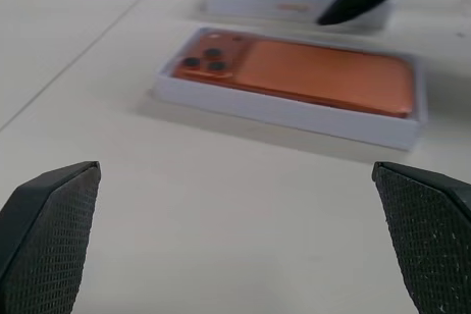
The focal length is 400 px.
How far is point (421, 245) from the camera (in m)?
0.081
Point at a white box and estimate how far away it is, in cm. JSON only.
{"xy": [359, 126], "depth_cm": 24.7}
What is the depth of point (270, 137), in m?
0.258
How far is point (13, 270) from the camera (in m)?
0.059
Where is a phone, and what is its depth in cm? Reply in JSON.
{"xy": [262, 55], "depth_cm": 29.8}
